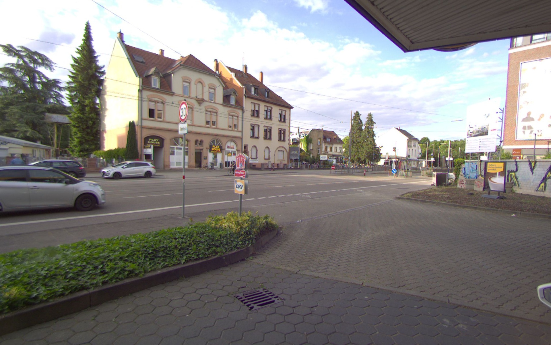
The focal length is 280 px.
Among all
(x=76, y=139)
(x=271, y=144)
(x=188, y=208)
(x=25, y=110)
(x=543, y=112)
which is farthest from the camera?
(x=25, y=110)

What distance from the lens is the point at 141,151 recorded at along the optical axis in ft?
108

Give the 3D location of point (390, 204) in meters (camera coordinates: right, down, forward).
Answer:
(4.56, 1.16, 11.38)

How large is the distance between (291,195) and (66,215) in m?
9.04

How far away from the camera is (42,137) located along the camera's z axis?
61.1 m

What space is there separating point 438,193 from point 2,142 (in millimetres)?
43975

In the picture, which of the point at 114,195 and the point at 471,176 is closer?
the point at 114,195

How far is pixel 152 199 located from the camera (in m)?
11.6

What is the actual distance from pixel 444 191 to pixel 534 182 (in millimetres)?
5429

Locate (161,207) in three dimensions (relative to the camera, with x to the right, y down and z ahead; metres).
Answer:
(-4.16, 1.13, 10.16)

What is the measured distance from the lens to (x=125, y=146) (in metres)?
31.5

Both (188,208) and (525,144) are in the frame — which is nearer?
(188,208)

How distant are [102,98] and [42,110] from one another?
3523cm

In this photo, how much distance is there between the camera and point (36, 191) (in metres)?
8.46

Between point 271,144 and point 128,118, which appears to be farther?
point 271,144

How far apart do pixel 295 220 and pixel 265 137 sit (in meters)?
41.3

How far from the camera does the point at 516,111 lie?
106 feet

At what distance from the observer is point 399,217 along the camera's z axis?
867cm

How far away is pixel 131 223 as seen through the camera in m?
7.25

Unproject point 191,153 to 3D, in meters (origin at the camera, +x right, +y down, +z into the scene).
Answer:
(-11.62, -2.69, 38.10)

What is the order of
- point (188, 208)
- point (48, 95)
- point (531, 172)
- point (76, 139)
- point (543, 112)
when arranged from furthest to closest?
1. point (48, 95)
2. point (76, 139)
3. point (543, 112)
4. point (531, 172)
5. point (188, 208)

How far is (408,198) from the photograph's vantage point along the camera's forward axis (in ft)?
41.9

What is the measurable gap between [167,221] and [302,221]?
3.76 meters
